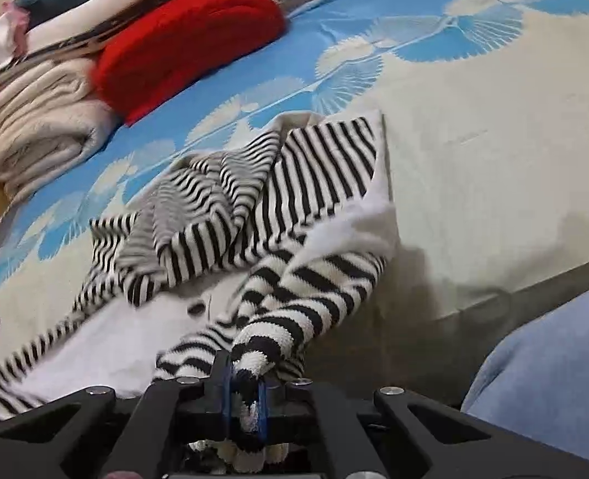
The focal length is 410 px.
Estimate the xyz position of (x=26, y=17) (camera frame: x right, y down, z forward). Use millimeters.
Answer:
(-890, -795, 1055)

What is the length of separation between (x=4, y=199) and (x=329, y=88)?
4.384 feet

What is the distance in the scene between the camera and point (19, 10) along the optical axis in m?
1.032

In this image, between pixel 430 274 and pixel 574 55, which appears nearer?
pixel 430 274

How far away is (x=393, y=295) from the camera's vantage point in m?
0.338

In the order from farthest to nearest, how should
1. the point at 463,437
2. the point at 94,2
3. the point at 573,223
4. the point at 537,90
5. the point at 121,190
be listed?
1. the point at 94,2
2. the point at 121,190
3. the point at 537,90
4. the point at 573,223
5. the point at 463,437

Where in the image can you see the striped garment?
(249, 205)

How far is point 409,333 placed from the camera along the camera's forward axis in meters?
0.316

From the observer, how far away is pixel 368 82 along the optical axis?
0.639 metres

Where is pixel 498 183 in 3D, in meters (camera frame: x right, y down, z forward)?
(0.200, -0.057, 0.369)

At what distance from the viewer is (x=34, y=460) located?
0.052 metres

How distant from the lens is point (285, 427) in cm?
8.7

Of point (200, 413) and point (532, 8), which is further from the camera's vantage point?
point (532, 8)

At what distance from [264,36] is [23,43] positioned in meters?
0.828

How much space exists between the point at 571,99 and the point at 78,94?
50.32 inches

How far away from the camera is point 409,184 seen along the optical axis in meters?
0.426

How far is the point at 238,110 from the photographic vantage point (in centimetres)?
82.0

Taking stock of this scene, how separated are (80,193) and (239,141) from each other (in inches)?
21.26
